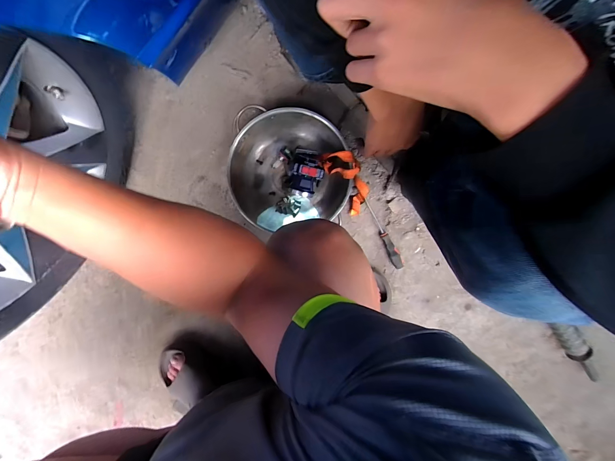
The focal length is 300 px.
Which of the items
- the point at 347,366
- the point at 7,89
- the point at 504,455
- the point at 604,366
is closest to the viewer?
the point at 504,455

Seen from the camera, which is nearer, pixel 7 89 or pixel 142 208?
pixel 142 208

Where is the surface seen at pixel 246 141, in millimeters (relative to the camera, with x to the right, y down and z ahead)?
(-132, -192, 634)

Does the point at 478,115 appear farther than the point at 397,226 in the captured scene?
No

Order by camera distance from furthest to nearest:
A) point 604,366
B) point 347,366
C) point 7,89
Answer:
point 604,366 > point 7,89 > point 347,366

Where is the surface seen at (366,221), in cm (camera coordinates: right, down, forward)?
(14.0, -2.2, 70.6)

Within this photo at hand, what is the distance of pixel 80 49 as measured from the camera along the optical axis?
42.7 cm

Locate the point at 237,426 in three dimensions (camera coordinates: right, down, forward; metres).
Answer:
(-0.065, 0.184, 0.278)

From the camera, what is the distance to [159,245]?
269mm

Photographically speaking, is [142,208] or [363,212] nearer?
[142,208]

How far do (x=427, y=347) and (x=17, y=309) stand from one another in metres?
0.672

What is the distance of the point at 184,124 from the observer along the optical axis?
665 mm

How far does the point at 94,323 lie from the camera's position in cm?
70.9

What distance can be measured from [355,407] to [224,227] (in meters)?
0.201

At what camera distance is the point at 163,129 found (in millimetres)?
669

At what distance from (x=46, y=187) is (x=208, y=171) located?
0.466 m

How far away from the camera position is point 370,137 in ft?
1.214

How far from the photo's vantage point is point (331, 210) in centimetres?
65.1

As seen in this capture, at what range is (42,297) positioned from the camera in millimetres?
558

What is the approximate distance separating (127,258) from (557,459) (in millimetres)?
334

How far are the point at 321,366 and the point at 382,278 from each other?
499 millimetres

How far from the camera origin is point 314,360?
0.227m

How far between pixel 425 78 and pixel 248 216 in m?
0.507
